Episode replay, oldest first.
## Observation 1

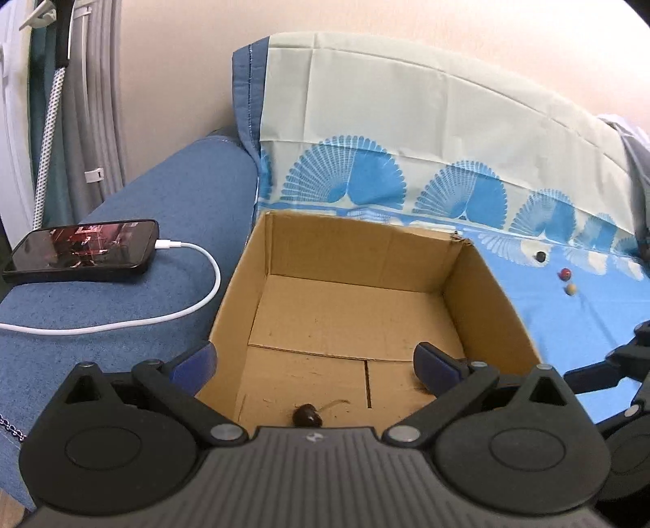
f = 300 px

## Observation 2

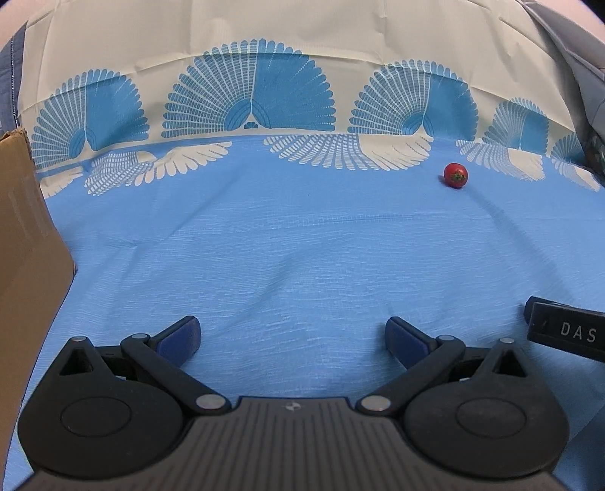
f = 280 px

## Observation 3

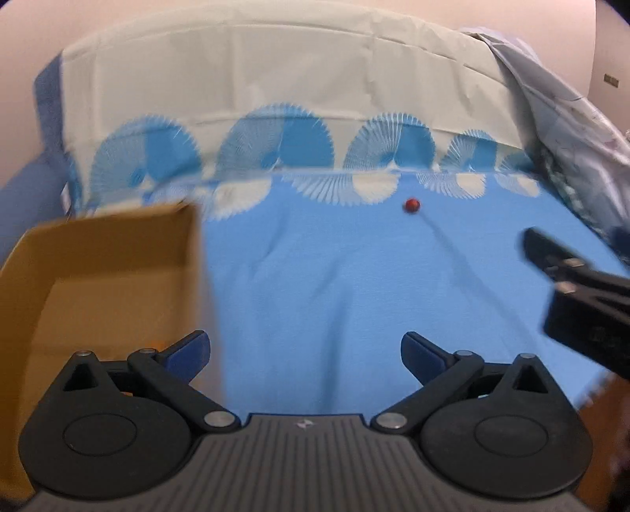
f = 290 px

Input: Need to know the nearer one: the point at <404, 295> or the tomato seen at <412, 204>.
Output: The closer one is the point at <404, 295>.
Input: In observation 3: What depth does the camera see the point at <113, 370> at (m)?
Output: Maybe 0.080 meters.
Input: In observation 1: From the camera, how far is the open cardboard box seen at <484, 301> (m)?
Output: About 0.327 meters from the camera.
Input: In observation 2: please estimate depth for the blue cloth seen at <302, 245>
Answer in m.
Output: The camera is 0.202 meters from the blue cloth seen at <302, 245>.
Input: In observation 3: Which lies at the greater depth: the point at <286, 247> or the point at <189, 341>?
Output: That would be the point at <286, 247>.
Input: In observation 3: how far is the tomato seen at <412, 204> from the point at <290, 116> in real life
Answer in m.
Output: It's about 0.322 meters.
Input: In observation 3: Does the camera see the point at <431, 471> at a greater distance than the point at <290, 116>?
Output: No
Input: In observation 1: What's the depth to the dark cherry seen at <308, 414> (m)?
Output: Maybe 0.248 meters.
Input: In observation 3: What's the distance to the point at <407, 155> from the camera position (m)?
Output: The point at <407, 155> sits about 0.705 meters away.
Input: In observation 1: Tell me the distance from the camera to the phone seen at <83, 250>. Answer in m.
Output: Around 0.202 meters.
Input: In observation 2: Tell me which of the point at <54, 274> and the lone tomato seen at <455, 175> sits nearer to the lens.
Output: Closer: the point at <54, 274>
